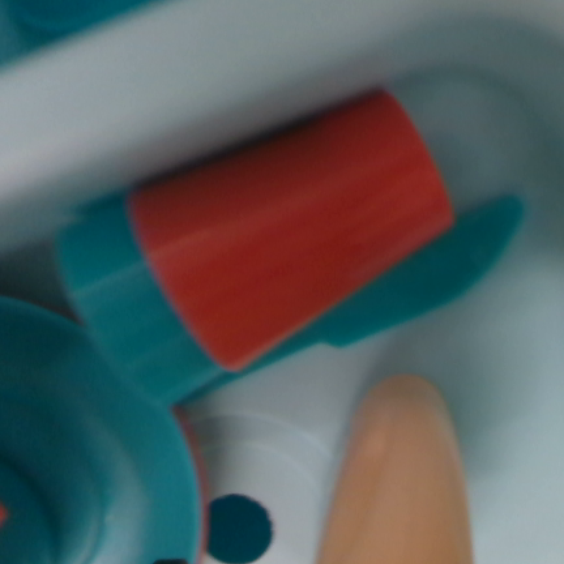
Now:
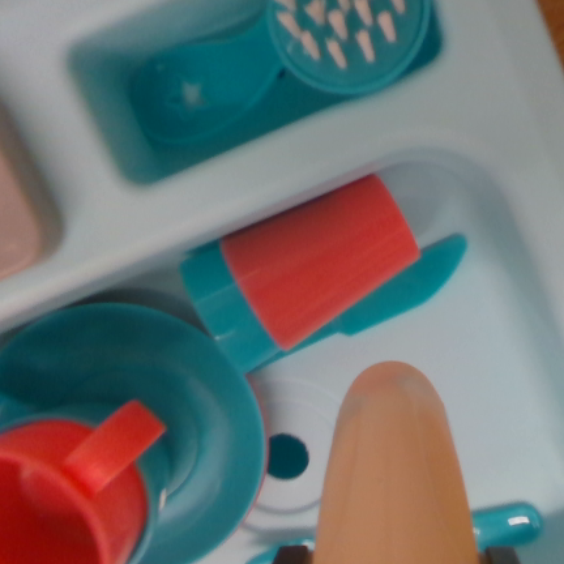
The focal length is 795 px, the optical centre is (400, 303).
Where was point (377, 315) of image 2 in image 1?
[381, 317]
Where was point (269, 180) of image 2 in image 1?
[195, 63]
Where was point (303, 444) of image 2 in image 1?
[264, 511]
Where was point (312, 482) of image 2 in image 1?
out of view
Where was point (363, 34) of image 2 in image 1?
out of view
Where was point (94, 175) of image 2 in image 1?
out of view
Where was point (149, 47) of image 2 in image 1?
out of view
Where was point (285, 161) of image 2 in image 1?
[224, 26]
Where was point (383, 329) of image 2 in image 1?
[388, 339]
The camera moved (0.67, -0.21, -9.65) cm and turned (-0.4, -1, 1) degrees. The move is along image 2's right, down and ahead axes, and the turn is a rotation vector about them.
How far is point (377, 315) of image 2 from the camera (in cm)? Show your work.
Same point in image 1: (381, 317)
Lens distortion: small
Corrected for the turn = (381, 317) rotated by (0.4, 1, -1) degrees = (395, 312)
Parallax in x = 395 - 377 = 18 px
Pixels from centre = 395 - 400 = -5 px
Depth = (focal length * move right - pixels from centre * move ahead) / parallax = (795 * 0.67 - (-5) * (-9.65)) / 18 = (532.65 - 48.25) / 18 = 484.4 / 18 = 26.9 cm
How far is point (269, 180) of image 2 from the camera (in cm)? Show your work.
Same point in image 1: (195, 63)
Lens distortion: small
Corrected for the turn = (195, 63) rotated by (0.4, 1, -1) degrees = (205, 61)
Parallax in y = 61 - 180 = -119 px
Pixels from centre = 61 - 303 = -242 px
Depth = (focal length * move down - pixels from centre * move ahead) / parallax = (795 * (-0.21) - (-242) * (-9.65)) / (-119) = (-166.95 - 2335.3) / (-119) = -2502.25 / (-119) = 21.0 cm
